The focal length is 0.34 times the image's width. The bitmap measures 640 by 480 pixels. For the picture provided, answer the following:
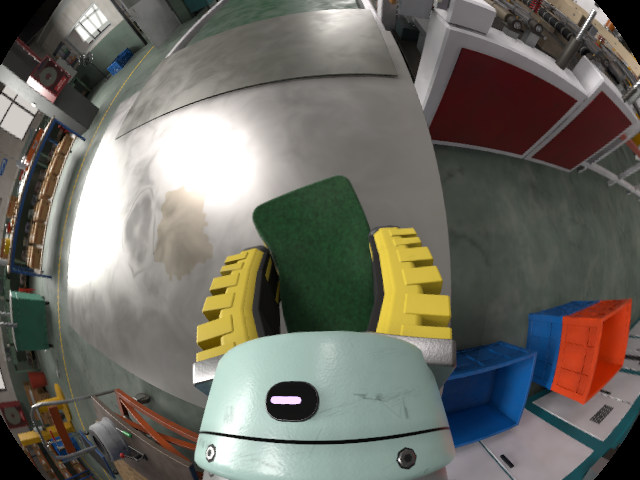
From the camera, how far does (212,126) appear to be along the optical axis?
0.23m

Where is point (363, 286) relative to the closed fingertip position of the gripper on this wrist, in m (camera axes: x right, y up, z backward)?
(0.022, -0.008, 0.005)

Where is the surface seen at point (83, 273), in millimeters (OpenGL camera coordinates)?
(-430, -61, -228)

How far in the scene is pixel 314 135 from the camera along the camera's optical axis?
20.9 centimetres

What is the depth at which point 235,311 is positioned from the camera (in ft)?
0.25

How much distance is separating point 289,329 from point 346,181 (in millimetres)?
92

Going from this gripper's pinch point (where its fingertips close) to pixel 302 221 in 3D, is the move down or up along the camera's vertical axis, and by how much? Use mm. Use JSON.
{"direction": "up", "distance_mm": 27}

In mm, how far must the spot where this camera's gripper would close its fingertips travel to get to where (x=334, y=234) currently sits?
21

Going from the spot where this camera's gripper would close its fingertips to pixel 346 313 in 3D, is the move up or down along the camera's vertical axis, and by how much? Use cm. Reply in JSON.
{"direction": "down", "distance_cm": 2.3}

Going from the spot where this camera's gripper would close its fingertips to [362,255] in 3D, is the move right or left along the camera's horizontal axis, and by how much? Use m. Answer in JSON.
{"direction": "right", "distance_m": 0.022}

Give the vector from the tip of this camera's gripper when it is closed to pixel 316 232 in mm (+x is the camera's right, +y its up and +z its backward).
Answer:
(-3, 21, -6)

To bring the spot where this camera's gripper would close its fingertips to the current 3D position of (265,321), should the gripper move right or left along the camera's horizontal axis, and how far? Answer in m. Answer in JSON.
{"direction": "left", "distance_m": 0.023}

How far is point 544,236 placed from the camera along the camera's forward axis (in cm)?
87.3

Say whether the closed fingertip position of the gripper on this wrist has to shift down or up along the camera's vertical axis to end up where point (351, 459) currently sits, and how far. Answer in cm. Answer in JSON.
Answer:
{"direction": "down", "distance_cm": 1.6}

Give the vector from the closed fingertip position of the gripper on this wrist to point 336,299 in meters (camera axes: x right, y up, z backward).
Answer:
(0.008, -0.015, 0.003)

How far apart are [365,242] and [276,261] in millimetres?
50

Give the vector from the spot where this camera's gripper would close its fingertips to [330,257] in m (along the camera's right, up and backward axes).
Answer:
(0.005, 0.007, -0.003)

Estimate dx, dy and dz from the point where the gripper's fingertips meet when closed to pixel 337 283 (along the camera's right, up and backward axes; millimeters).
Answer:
(8, -7, 1)

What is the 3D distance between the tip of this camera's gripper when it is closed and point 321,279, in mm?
5

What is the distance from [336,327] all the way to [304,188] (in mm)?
82
